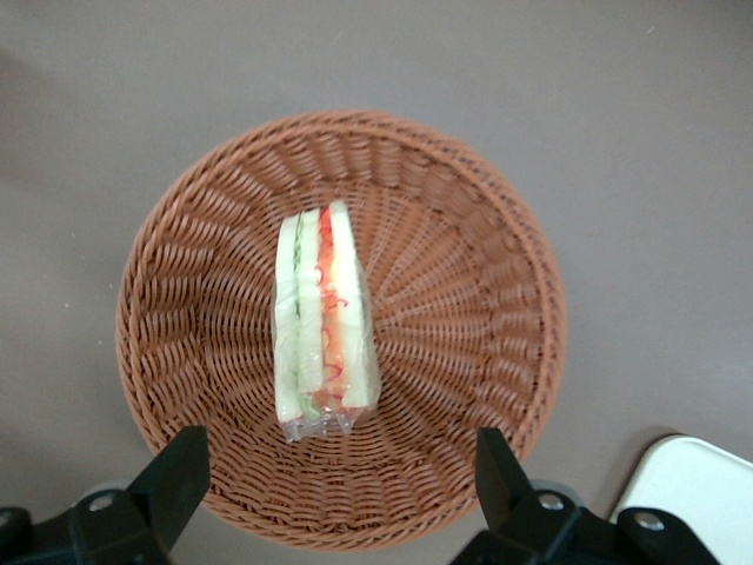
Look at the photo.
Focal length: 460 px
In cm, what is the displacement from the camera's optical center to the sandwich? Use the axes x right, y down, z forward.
(-3.2, 1.6, 24.9)

